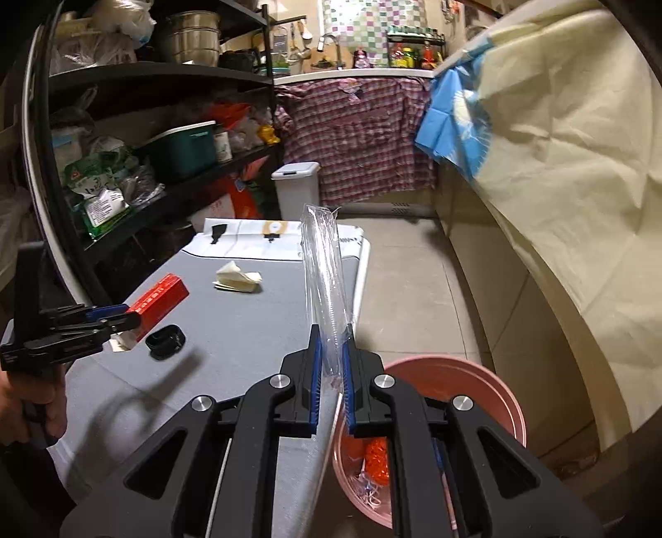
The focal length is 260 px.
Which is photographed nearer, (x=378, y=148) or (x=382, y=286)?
(x=382, y=286)

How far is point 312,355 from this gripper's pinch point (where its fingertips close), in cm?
3.6

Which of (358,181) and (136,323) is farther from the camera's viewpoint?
(358,181)

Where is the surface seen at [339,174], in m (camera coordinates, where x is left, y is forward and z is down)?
(-0.047, 1.261, -0.503)

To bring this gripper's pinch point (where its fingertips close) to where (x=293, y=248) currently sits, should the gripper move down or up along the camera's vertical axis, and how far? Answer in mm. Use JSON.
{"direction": "up", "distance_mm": 85}

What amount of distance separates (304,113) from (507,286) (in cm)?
116.9

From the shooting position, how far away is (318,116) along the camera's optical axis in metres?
1.098

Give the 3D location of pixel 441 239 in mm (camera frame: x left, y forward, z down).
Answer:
(-538, 1154, -154)

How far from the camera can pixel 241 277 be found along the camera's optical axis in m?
0.416

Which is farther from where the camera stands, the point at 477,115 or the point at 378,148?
the point at 378,148

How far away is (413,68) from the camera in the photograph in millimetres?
1173

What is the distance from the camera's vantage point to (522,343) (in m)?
0.358

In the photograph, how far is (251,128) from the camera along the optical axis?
107.9cm

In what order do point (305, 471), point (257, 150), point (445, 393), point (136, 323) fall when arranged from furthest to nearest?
point (257, 150)
point (445, 393)
point (136, 323)
point (305, 471)

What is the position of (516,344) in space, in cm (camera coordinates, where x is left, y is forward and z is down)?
(-35.8, 37.8, 14.1)

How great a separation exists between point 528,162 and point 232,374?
52.6 centimetres

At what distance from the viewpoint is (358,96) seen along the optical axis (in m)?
1.012

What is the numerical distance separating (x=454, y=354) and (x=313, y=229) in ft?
2.153

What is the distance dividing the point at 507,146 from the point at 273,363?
52.0cm

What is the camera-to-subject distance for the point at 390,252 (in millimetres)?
1100

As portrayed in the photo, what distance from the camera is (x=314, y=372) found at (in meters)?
0.086

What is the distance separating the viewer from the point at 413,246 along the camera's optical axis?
1.127 m

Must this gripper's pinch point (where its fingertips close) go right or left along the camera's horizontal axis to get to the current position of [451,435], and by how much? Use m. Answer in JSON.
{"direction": "right", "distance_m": 0.033}

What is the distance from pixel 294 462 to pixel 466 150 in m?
0.672

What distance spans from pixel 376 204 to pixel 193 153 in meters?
0.993

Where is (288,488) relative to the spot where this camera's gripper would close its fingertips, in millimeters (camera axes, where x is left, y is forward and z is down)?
(40, 36, 159)

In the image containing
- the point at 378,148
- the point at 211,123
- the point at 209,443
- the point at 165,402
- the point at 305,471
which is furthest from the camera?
the point at 378,148
